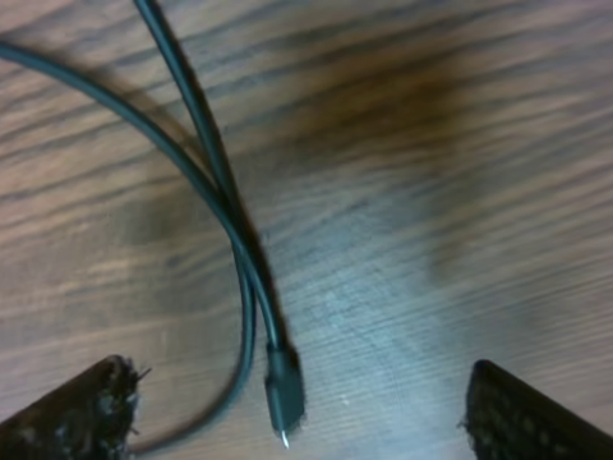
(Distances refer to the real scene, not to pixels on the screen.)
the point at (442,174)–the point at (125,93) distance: 3.1 inches
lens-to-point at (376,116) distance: 3.9 inches
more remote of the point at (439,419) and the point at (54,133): the point at (439,419)
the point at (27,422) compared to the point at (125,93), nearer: the point at (27,422)
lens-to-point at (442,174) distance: 4.1 inches
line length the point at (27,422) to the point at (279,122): 3.0 inches
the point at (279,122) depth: 3.9 inches
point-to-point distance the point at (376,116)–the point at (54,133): 3.2 inches
